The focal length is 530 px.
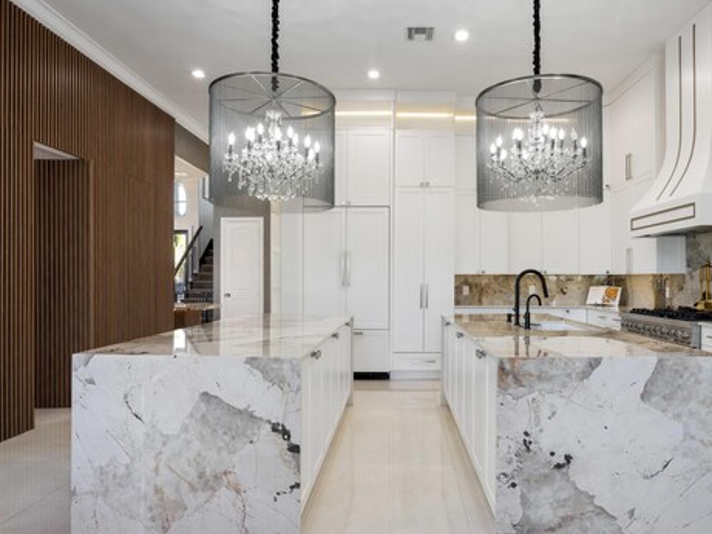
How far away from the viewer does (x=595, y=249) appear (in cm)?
619

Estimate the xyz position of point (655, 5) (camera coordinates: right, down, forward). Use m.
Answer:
(2.42, -2.12, 4.13)

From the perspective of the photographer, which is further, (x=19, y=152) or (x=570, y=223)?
(x=570, y=223)

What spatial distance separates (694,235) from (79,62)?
598cm

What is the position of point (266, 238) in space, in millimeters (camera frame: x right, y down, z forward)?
(-1538, -493, 9378)

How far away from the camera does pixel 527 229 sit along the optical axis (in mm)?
6526

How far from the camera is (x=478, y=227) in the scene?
21.5 feet

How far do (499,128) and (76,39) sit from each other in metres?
4.00

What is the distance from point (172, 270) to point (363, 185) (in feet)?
8.46

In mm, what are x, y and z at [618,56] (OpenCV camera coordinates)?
(2613, -2095, 5091)

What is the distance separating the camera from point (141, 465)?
7.69 feet

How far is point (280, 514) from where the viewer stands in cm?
228

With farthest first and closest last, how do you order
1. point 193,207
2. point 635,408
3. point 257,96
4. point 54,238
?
point 193,207
point 54,238
point 257,96
point 635,408

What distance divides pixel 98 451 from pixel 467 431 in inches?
79.8

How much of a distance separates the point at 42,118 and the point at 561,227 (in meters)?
5.45

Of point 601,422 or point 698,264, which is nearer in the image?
point 601,422

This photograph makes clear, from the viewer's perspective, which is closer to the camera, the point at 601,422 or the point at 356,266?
the point at 601,422

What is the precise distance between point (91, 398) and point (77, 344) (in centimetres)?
308

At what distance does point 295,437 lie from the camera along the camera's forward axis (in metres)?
2.28

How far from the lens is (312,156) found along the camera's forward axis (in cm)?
347

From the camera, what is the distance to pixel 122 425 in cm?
236

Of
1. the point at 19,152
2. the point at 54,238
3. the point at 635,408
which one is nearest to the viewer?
the point at 635,408

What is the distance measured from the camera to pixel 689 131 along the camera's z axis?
4292mm
